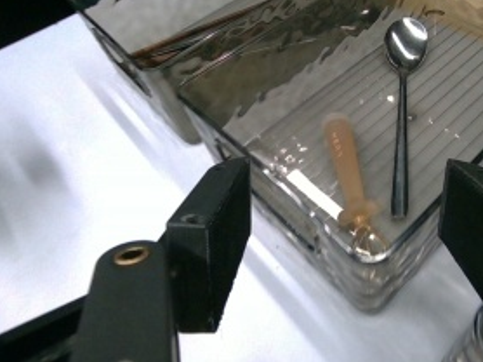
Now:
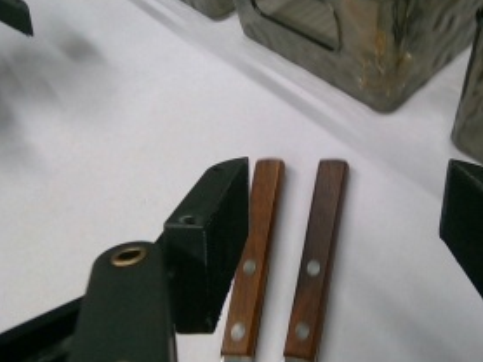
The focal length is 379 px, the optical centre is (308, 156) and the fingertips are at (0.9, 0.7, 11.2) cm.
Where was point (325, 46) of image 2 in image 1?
[303, 239]
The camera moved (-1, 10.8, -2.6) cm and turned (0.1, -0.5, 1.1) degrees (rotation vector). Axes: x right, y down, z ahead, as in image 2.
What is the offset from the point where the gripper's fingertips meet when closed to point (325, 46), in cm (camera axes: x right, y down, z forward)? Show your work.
Match in image 1: (303, 239)
Lens distortion: small
Corrected for the turn = (303, 239) rotated by (-0.1, 0.5, -1.1) degrees = (308, 240)
Shift in y = 240 - 46 = 194 px
Pixels from centre = 240 - 156 = 84 px
Depth = (focal length * move down - pixels from centre * move ahead) / shift = (379 * 10.8 - 84 * (-2.6)) / 194 = (4093.2 - (-218.4)) / 194 = 4311.6 / 194 = 22.2 cm
Right of the camera = (x - centre x) * depth / focal length = (325 - 308) * 22.2 / 379 = 1.0 cm
Down from the camera = (y - centre y) * depth / focal length = (46 - 156) * 22.2 / 379 = -6.4 cm
From the fingertips = (right, down, depth) - fingertips = (1.0, -6.4, 22.2) - (0.9, 0.7, 11.2) = (0.1, -7.1, 11.0) cm
Between the fingers? no
